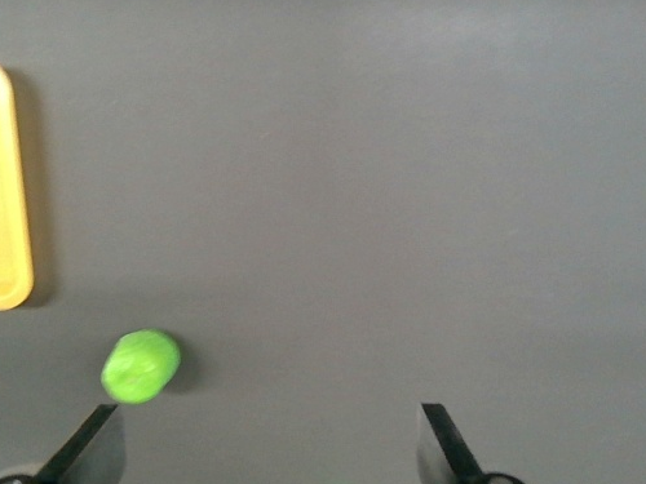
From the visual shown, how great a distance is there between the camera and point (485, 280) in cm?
57.4

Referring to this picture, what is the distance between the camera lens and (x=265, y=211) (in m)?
0.546

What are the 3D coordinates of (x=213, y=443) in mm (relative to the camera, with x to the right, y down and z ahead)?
(-134, 248, 604)

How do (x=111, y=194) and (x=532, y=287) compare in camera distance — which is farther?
(x=532, y=287)

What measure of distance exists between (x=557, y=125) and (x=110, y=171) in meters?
0.480

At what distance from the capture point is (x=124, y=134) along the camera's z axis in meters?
0.522

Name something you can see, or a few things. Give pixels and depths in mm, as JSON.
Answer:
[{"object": "bright-green apple", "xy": [140, 367], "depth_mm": 512}]

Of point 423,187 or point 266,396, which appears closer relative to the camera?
point 423,187

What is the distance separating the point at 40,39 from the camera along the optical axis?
0.498 m

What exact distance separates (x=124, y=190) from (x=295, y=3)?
26.6 centimetres

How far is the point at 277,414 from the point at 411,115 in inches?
14.90

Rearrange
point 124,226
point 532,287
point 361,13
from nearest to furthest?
1. point 361,13
2. point 124,226
3. point 532,287

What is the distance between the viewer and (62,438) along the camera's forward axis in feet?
1.950

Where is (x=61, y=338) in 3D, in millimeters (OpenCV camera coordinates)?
(-308, 114, 567)

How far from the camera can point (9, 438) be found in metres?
0.591

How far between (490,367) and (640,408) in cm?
19.3

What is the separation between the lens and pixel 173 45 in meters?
0.506

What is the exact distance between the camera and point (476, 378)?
600 mm
